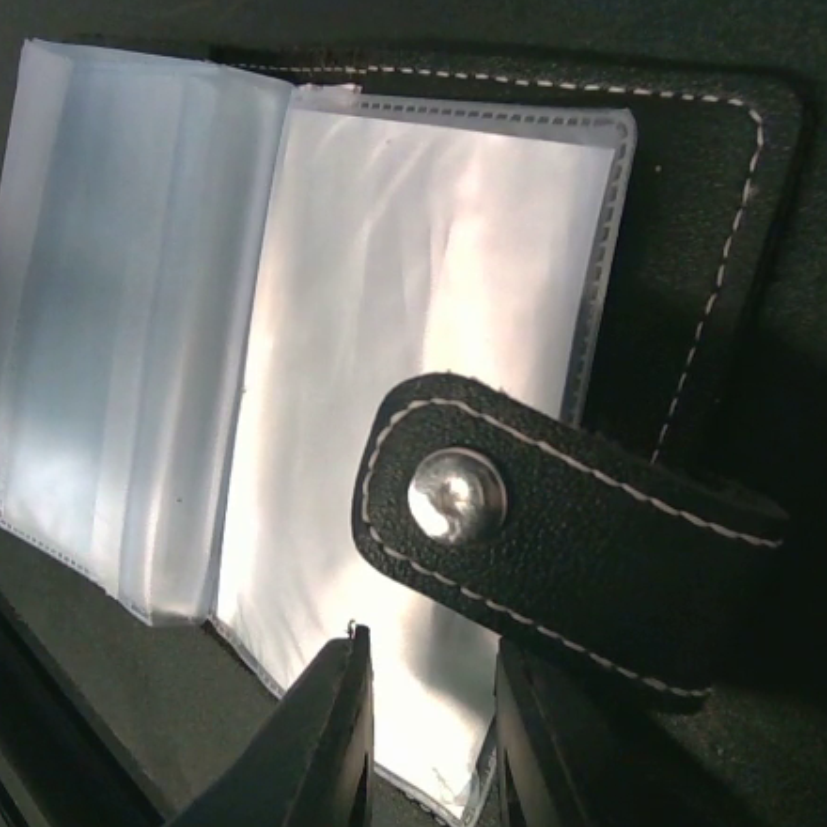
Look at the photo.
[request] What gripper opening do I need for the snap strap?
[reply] 2.1 centimetres
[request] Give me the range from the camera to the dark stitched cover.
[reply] 8.2 centimetres
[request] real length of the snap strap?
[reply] 3.9 centimetres
